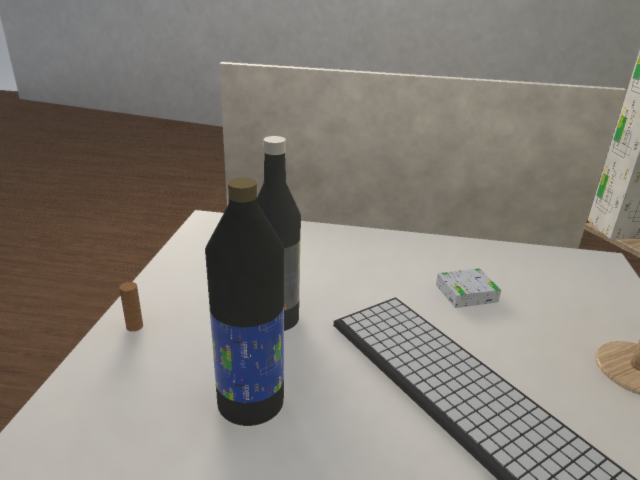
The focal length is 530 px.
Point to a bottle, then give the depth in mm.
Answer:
[246, 309], 579 mm

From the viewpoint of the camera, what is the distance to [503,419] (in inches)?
26.29

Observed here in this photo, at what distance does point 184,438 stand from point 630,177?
2.037 feet

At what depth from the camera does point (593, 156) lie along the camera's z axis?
4.151 feet

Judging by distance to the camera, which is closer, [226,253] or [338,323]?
[226,253]

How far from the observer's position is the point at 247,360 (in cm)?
61.3

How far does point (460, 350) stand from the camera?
0.785 m

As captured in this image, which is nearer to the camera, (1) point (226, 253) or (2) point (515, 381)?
(1) point (226, 253)

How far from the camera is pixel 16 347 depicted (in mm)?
2112

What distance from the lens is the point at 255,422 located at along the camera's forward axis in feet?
2.174

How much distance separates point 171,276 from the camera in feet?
3.155

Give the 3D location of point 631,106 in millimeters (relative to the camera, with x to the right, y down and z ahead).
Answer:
(368, -158, 623)

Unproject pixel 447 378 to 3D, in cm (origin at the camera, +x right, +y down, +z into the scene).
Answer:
(17.6, 19.1, 72.7)

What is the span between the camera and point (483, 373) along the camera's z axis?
2.422 ft

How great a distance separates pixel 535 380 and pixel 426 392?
17.3 centimetres

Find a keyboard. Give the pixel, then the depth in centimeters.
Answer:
[473,399], 69.4 centimeters

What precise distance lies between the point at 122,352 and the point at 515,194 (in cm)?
100.8

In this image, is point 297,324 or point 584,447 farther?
point 297,324

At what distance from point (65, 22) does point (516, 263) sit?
5202mm
